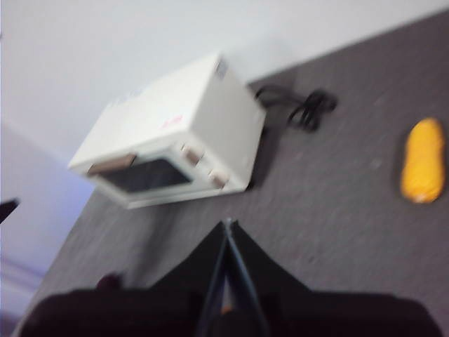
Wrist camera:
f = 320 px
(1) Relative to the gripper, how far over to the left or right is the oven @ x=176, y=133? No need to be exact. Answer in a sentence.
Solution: Measured left/right from the fingertips, the oven @ x=176, y=133 sits 0.08 m to the left.
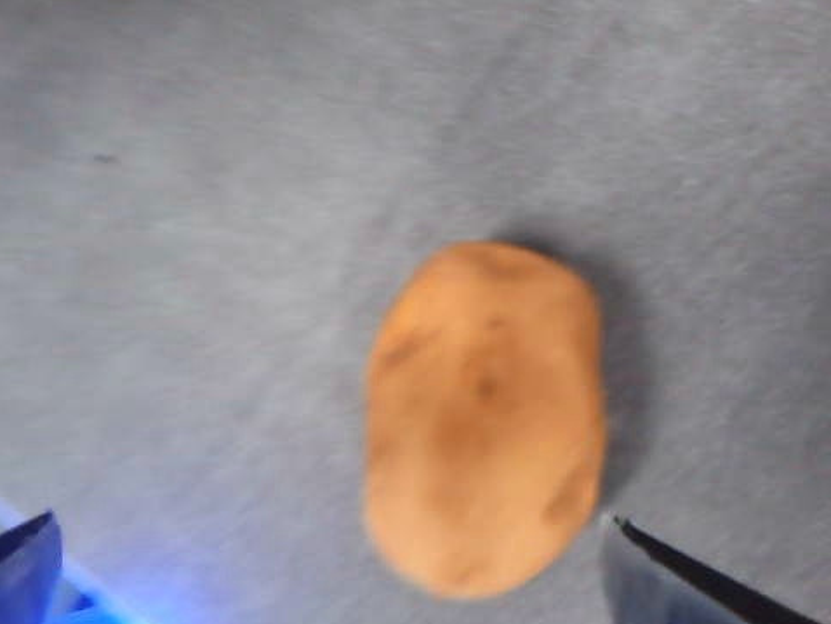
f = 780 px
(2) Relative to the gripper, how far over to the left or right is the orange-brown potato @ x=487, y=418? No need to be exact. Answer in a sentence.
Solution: Measured left/right from the fingertips, the orange-brown potato @ x=487, y=418 sits 0.03 m to the right.
